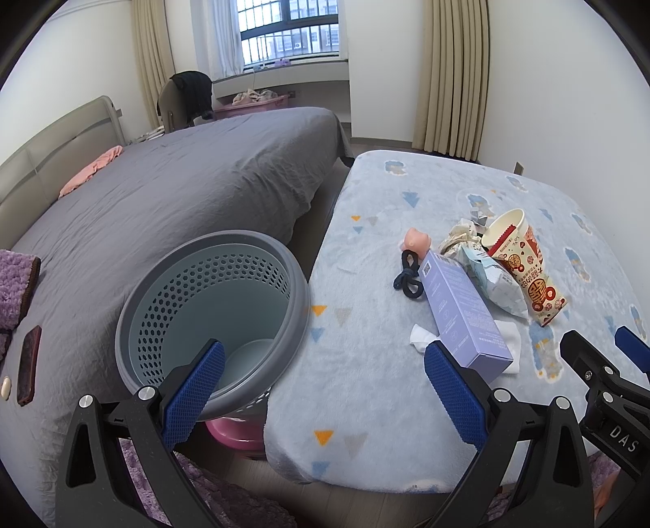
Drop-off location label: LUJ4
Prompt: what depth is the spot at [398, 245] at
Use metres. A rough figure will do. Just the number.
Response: 0.33

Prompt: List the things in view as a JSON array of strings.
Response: ["bed", "perforated basket", "patterned cloth", "box", "paper cup", "crumpled wrappers", "dark cord", "phone", "curtains", "window", "chair", "pink basin", "gripper arms"]

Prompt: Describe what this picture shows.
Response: A bedroom seen past black gripper arms with blue pads, with a grey bed, an empty perforated basket, and a light blue patterned surface holding a box and some crumpled litter.

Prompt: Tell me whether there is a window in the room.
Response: Yes, there is a window at the back of the room.

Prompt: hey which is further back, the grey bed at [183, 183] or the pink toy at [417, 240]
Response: grey bed

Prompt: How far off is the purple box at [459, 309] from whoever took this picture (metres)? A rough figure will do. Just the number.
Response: 0.18

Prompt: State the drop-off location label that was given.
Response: The drop-off location label is LUJ4.

